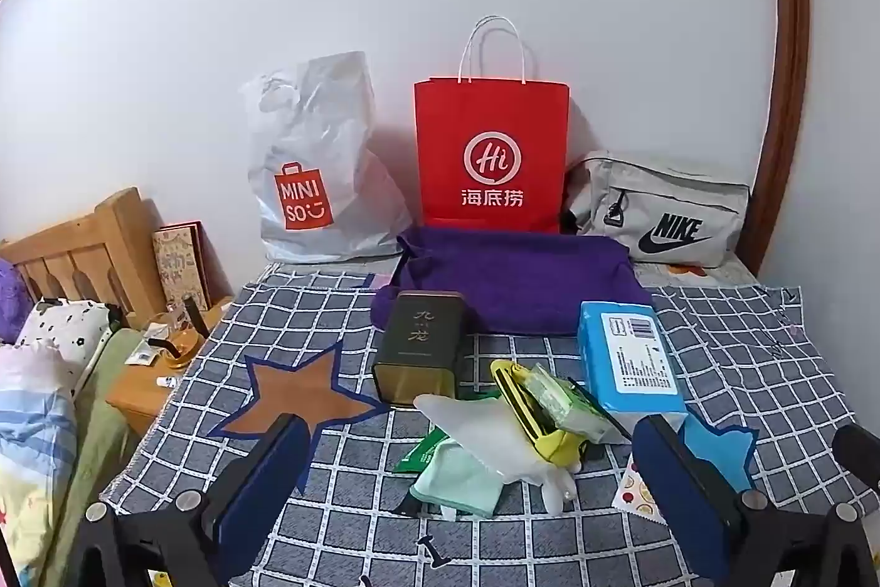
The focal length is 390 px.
Question: Suppose two grippers wait at opposite side edges of the image. Which one, left or right, has the shorter reach to the blue tissue pack?
Answer: right

Question: If you stood opposite the camera facing the lens, which side is the blue tissue pack on, right or left?
Answer: left

